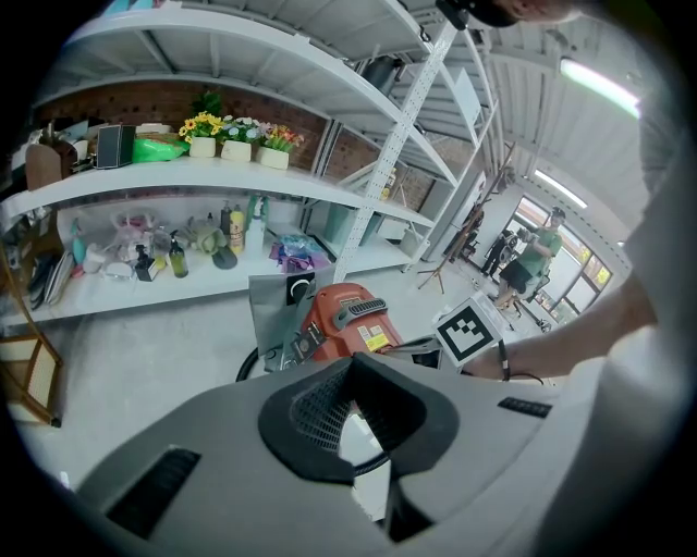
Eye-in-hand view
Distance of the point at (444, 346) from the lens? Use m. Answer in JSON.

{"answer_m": 0.183}

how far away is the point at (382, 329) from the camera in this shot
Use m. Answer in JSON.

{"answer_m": 0.369}

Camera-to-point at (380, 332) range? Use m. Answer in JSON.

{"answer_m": 0.359}

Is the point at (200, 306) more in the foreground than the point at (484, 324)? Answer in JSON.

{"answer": false}

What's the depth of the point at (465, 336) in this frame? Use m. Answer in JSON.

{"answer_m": 0.169}

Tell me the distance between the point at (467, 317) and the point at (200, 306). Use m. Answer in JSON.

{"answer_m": 0.945}

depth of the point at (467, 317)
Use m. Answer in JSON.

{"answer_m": 0.172}

